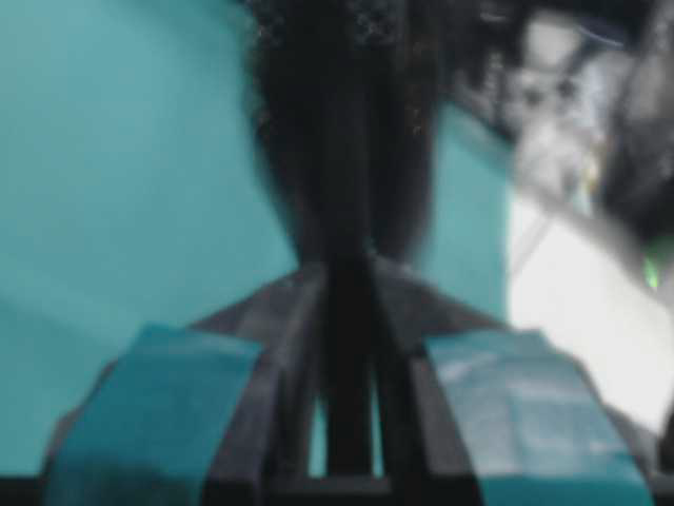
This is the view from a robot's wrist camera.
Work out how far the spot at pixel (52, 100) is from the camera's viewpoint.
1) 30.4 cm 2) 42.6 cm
2
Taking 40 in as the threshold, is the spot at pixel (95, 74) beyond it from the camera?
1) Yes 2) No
2
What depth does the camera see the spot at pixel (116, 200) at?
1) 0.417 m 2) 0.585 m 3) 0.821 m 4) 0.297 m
1
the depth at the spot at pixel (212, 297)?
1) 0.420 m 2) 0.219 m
1
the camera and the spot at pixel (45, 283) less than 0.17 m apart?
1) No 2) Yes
1
